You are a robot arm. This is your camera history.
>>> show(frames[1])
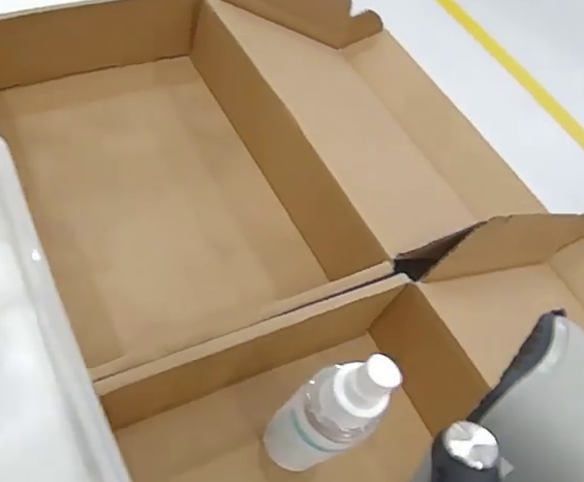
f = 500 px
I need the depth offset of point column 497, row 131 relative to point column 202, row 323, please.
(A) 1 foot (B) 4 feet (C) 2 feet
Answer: B
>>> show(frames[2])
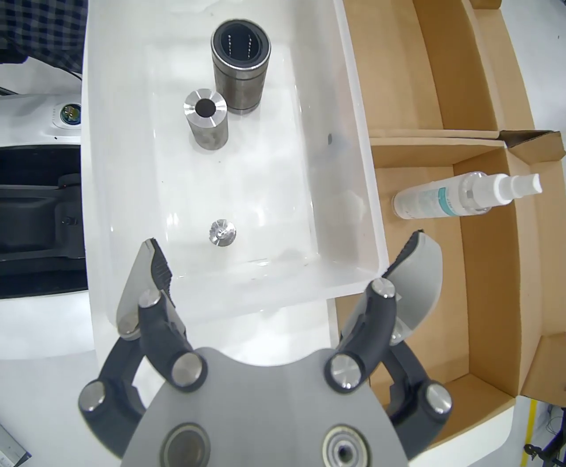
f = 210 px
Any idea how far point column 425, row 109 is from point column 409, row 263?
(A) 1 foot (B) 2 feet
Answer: A
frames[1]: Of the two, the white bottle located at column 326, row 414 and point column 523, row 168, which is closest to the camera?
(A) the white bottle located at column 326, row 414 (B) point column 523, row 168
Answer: A
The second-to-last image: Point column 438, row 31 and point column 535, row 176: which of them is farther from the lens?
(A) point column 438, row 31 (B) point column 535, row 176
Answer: A
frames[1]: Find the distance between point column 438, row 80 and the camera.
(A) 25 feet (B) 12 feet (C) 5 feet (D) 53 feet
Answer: C
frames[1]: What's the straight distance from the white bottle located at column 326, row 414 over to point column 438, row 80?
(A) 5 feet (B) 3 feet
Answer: A
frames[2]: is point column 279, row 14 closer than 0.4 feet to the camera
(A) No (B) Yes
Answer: A
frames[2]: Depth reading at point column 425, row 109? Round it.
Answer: 1 foot
